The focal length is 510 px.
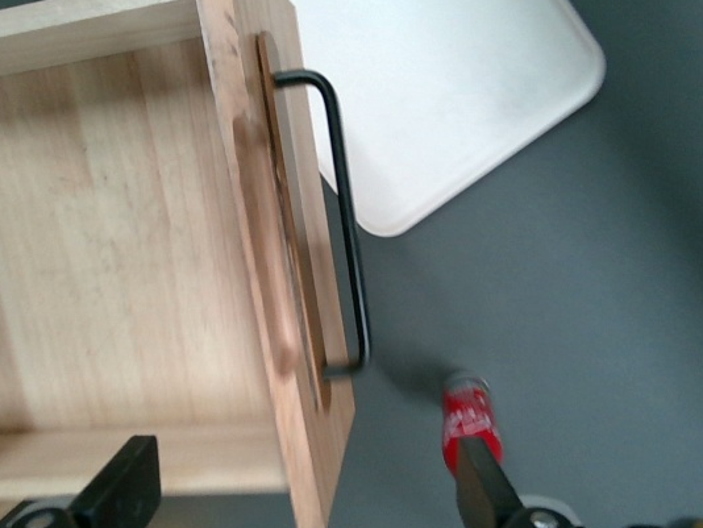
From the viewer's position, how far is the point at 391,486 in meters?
0.60

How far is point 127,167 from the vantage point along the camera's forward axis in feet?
1.01

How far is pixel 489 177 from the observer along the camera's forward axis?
0.50 m

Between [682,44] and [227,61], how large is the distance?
441 millimetres

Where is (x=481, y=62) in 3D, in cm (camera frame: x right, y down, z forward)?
(12.0, -18.7, 47.7)

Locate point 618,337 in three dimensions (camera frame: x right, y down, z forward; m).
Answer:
(0.268, 0.075, 0.517)

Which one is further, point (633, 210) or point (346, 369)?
point (633, 210)

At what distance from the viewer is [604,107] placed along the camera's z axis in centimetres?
47.1

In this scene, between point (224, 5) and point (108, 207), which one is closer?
point (224, 5)

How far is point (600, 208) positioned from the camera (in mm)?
491

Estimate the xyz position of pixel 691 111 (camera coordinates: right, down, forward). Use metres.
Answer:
(0.303, -0.136, 0.461)

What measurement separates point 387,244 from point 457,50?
0.20 meters

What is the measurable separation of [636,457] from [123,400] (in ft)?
1.69

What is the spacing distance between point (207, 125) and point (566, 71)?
13.47 inches

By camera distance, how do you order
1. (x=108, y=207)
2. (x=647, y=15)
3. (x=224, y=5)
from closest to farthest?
(x=224, y=5) < (x=108, y=207) < (x=647, y=15)

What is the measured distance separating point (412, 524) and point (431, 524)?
0.072 feet

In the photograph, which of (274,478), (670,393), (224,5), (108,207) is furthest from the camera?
(670,393)

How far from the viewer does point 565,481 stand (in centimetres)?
56.1

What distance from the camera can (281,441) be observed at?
214 millimetres

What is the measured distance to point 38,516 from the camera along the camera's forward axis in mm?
97

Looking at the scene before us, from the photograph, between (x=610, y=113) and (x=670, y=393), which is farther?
(x=670, y=393)

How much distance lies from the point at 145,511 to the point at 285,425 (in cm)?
8.6

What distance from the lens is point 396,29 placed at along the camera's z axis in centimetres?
48.2
